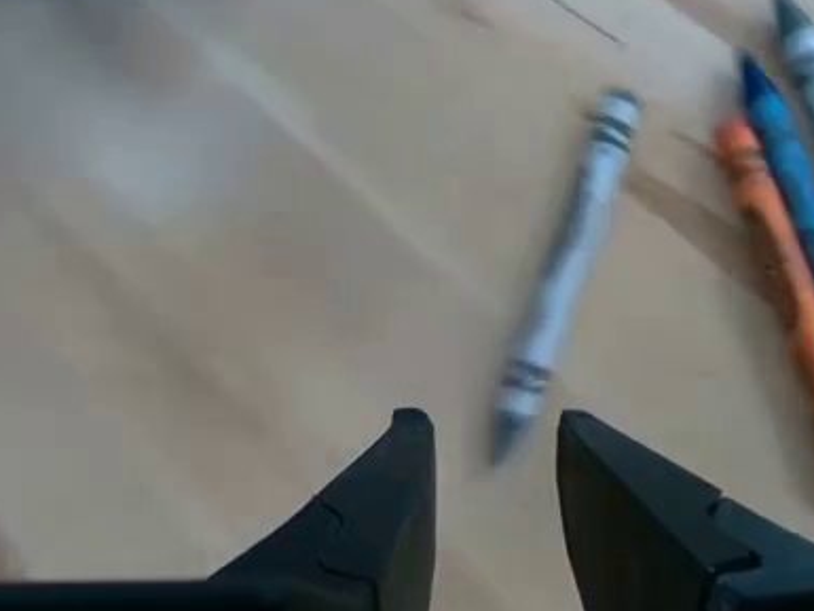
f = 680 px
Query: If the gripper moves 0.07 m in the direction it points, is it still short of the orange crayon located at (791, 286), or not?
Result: No
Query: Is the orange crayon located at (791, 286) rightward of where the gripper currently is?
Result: Yes
